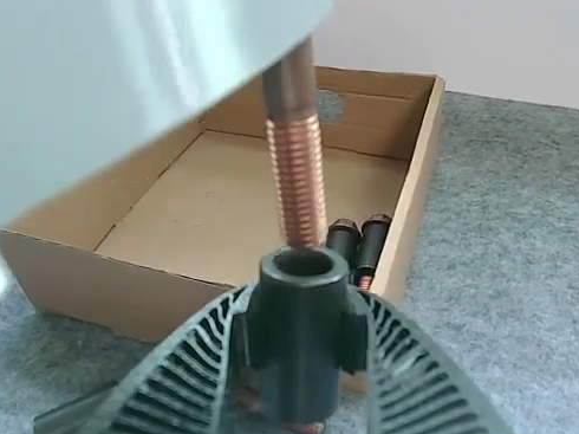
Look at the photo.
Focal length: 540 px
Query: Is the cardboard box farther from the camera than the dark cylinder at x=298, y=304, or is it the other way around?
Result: The cardboard box
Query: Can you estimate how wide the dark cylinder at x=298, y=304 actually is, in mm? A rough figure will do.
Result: 18 mm
